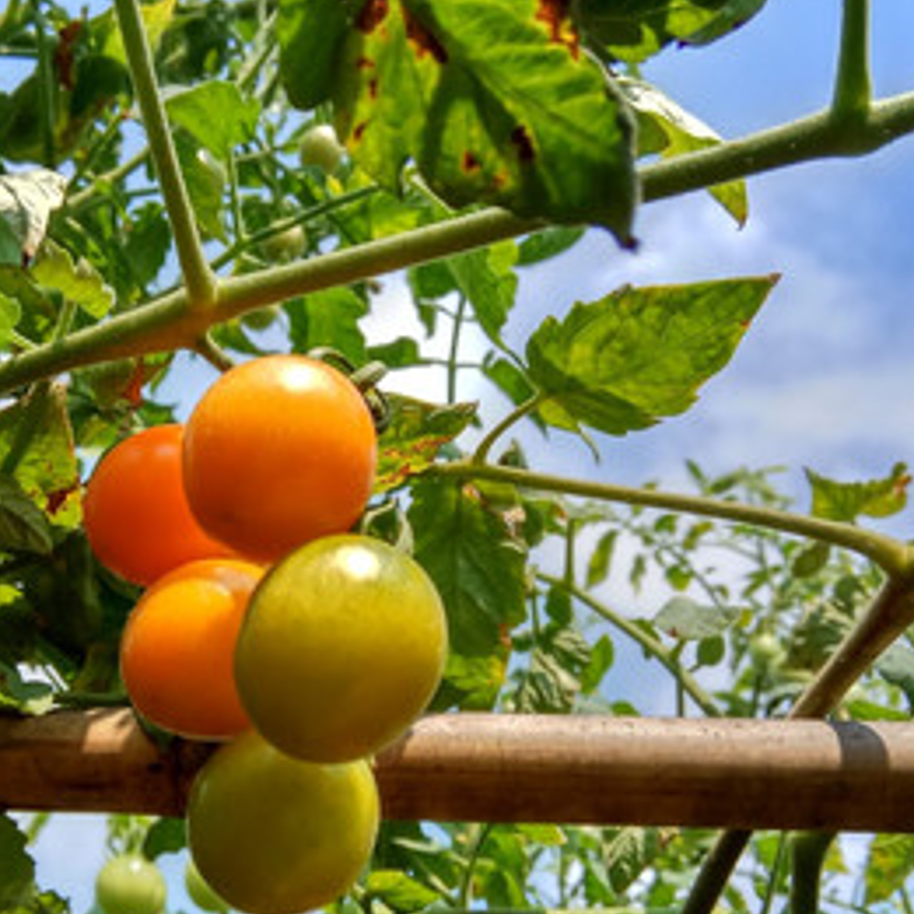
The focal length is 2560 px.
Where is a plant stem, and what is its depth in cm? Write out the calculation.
Position in the image: (691, 506)
Edges: (432, 467), (905, 548)
Apparent size = sqrt((905 - 432)**2 + (548 - 467)**2) = 480 px
Physical size ~ 7.7 cm
Depth = focal length * physical size / apparent size = 2560 * 7.7 / 480 = 41.1 cm
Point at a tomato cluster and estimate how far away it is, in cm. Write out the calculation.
Position in the image: (267, 625)
Edges: (239, 365), (302, 905)
Apparent size = sqrt((302 - 239)**2 + (905 - 365)**2) = 544 px
Physical size ~ 7.7 cm
Depth = focal length * physical size / apparent size = 2560 * 7.7 / 544 = 36.2 cm
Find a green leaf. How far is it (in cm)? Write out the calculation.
Position in the image: (639, 351)
Edges: (541, 393), (775, 281)
Apparent size = sqrt((775 - 541)**2 + (393 - 281)**2) = 259 px
Physical size ~ 4.0 cm
Depth = focal length * physical size / apparent size = 2560 * 4.0 / 259 = 39.5 cm
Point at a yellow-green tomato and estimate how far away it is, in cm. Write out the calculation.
Position in the image: (341, 649)
Edges: (288, 751), (393, 548)
Apparent size = sqrt((393 - 288)**2 + (751 - 548)**2) = 229 px
Physical size ~ 3.1 cm
Depth = focal length * physical size / apparent size = 2560 * 3.1 / 229 = 34.7 cm
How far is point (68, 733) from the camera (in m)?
0.398
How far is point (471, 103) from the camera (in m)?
0.317
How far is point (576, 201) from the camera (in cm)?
30.4
